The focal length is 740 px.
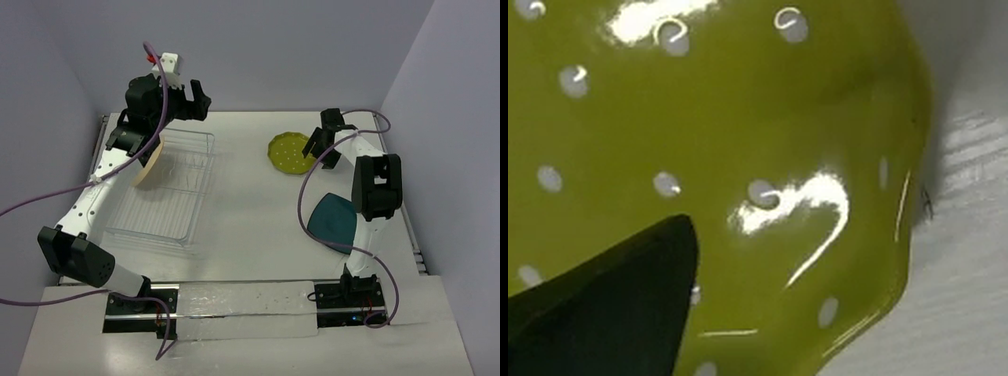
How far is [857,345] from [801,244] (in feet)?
0.126

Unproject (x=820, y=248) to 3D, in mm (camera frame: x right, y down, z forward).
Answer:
(15, 15, 181)

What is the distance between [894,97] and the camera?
151mm

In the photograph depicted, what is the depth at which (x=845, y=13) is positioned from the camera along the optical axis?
0.147m

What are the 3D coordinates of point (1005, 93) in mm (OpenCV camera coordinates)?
(52, -20, 151)

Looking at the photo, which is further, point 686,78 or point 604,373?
point 686,78

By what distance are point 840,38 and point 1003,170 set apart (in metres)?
0.047

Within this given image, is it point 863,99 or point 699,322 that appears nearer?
point 863,99

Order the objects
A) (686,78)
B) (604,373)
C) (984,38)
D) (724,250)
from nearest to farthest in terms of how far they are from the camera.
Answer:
(604,373) → (984,38) → (686,78) → (724,250)

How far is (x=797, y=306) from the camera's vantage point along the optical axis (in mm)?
189

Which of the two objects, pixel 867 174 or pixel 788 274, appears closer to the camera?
pixel 867 174

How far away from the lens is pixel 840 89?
157 mm

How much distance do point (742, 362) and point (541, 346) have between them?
0.114 metres

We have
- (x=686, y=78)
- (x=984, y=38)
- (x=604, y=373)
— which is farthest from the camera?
(x=686, y=78)

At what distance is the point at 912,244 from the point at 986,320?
0.028 meters

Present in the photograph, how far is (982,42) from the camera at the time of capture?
0.482ft

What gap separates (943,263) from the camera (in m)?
0.179

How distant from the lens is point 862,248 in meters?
0.172

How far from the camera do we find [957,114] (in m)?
0.157

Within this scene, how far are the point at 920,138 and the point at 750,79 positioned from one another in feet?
0.129

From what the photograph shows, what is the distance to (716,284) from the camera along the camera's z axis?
0.199m

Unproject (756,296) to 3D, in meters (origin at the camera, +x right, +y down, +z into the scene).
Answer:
(0.000, 0.027, 0.196)

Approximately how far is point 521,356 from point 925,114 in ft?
0.304
